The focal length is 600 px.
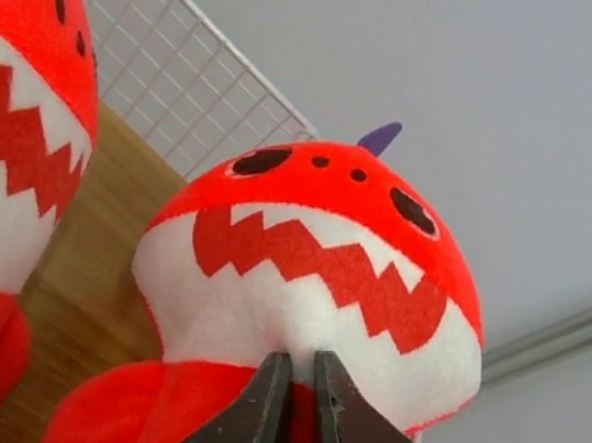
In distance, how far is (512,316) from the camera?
0.665 metres

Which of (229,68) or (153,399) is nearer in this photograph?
(153,399)

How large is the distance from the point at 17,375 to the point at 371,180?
0.418ft

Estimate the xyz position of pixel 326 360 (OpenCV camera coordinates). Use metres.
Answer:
(0.007, 0.031, 0.129)

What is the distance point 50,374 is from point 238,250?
0.097 meters

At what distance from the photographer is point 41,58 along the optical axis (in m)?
0.147

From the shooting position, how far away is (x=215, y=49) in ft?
0.851

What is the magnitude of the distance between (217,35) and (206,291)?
0.141m

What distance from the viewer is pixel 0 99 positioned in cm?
13.8

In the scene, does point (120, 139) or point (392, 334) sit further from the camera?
point (120, 139)

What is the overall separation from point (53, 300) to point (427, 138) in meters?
0.389

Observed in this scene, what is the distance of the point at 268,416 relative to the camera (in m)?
0.097

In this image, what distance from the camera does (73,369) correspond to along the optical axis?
20.6 cm

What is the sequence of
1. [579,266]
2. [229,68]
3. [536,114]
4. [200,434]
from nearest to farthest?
[200,434], [229,68], [536,114], [579,266]

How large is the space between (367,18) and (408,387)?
1.245 feet

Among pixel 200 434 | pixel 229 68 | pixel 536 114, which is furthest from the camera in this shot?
pixel 536 114

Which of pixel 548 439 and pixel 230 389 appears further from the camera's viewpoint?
pixel 548 439

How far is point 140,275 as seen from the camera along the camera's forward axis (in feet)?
0.539

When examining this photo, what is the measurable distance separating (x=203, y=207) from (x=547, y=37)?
38.8 cm

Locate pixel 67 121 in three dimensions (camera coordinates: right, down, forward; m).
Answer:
(-0.059, -0.026, 0.158)

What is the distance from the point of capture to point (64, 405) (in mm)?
160

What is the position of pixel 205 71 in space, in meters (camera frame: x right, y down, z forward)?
(-0.039, -0.065, 0.267)

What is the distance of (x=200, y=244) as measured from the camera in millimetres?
154
